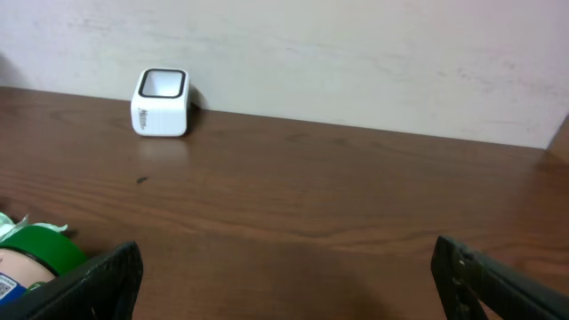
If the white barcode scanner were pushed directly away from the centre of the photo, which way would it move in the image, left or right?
left
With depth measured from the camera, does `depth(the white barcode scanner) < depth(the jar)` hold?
no
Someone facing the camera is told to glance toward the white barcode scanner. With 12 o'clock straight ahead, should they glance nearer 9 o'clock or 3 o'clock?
3 o'clock
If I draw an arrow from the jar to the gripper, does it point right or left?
right
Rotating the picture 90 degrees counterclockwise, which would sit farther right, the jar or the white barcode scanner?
the jar
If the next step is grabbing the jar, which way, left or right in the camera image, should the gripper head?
left
